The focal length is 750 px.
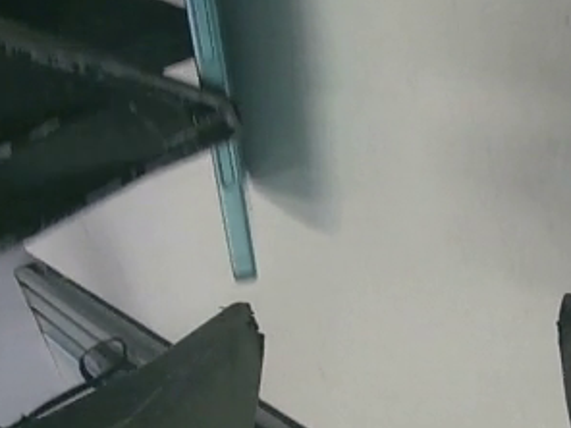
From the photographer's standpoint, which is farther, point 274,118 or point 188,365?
point 274,118

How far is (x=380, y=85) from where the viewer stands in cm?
21.9

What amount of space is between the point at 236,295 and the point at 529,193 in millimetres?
213

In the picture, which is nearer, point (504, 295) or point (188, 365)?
point (188, 365)

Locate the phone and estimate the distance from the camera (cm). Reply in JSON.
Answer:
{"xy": [207, 43], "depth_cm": 22.1}

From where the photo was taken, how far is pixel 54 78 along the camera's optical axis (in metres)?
0.202

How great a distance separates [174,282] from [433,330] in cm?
22.4

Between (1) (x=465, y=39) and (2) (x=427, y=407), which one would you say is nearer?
(1) (x=465, y=39)

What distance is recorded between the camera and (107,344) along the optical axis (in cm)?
61.1

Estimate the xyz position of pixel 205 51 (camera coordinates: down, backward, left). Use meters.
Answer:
(-0.046, -0.221, 0.022)

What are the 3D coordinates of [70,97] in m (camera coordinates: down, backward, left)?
(-0.030, -0.205, 0.054)

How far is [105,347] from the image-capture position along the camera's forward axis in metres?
0.613

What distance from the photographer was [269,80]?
270mm

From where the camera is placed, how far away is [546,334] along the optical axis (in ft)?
0.656

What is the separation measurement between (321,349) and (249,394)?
0.181m

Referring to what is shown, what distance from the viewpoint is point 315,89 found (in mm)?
248

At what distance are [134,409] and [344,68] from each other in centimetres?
15.5

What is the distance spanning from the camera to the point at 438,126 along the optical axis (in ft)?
0.672
